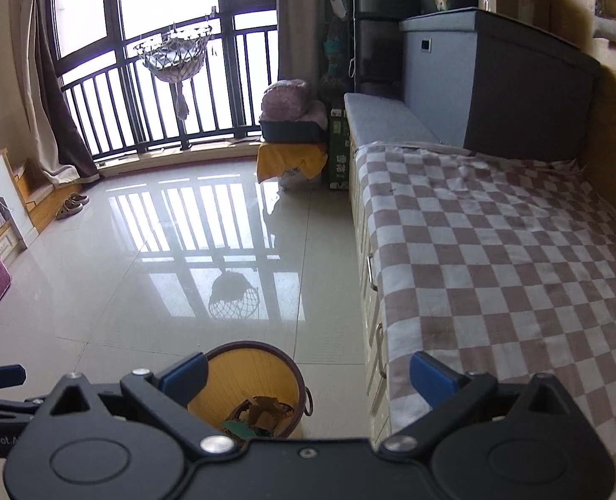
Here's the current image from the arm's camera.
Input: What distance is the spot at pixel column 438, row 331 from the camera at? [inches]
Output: 11.4
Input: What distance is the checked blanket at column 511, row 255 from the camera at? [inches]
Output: 14.9
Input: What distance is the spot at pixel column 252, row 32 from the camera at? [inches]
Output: 65.3
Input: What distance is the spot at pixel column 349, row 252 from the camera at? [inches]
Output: 50.4
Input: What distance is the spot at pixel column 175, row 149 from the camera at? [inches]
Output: 86.1
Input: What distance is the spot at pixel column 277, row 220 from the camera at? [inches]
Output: 59.0
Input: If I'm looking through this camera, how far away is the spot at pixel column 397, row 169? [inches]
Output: 22.2
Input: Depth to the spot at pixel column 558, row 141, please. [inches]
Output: 22.1
